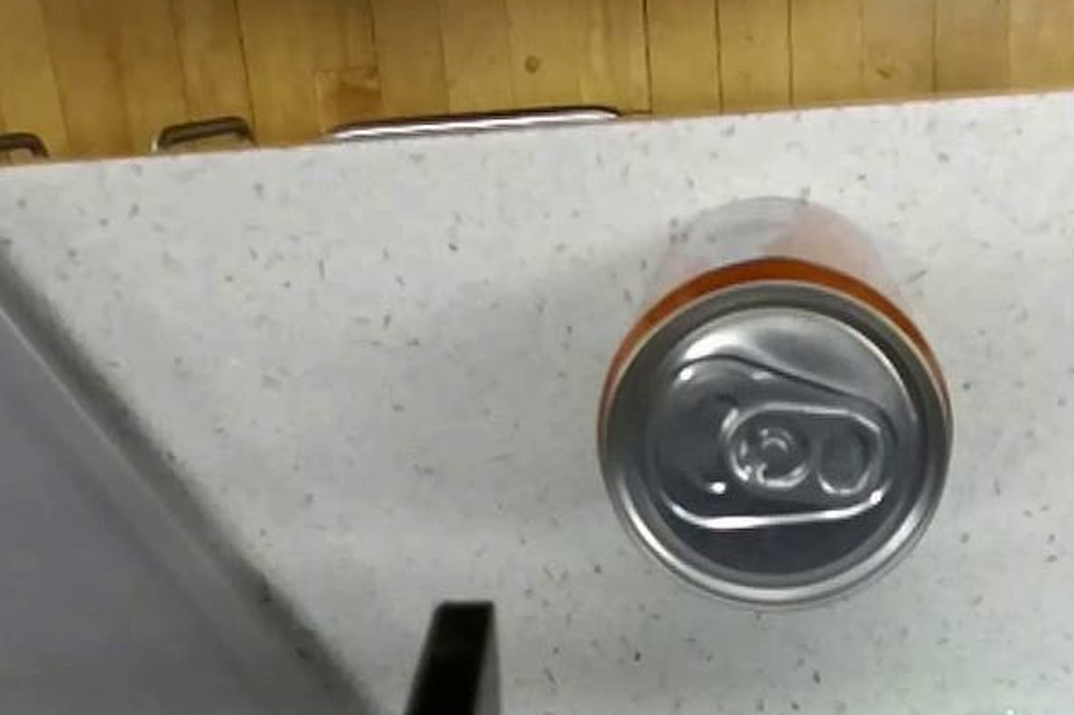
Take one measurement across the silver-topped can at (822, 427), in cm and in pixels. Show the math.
Real size ≈ 5.4 cm
Edge pixels: (629, 332), (941, 486)
Apparent size = √((941 - 629)² + (486 - 332)²) = 348 px
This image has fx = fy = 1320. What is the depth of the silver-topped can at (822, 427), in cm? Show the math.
Distance = focal length · real size / apparent size = 1320 · 5.4 / 348 = 20.5 cm
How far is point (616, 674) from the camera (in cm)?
33.6
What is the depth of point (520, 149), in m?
0.297
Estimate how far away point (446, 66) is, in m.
1.129
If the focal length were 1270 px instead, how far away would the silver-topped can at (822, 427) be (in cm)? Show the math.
Distance = focal length · real size / apparent size = 1270 · 5.4 / 348 = 19.7 cm
